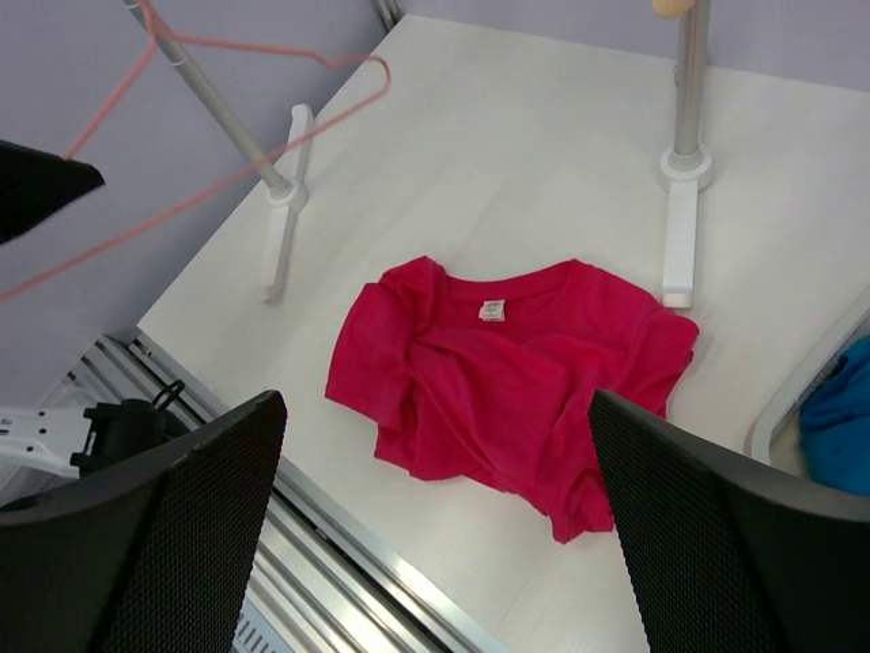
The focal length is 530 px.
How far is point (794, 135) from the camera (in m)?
0.590
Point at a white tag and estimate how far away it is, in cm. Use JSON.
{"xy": [494, 309], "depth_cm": 60.1}
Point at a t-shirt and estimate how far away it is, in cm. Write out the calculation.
Location: (476, 374)
Edge pixels: (458, 475), (551, 265)
Size in pixels = √((551 − 458)² + (475 − 265)²) = 230 px
Real size ≈ 25.3 cm
Distance from the camera = focal length × real size ÷ size in pixels = 530 × 25.3 ÷ 230 = 58.3 cm
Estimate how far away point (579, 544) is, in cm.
47.8
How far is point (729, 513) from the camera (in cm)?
7.8
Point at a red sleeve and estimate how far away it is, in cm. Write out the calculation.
Location: (370, 380)
Edge pixels: (369, 285), (369, 416)
Size in pixels = 416 − 285 = 131 px
Real size ≈ 14.7 cm
Distance from the camera = focal length × real size ÷ size in pixels = 530 × 14.7 ÷ 131 = 59.5 cm
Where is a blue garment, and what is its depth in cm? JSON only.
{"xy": [835, 414], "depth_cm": 40.4}
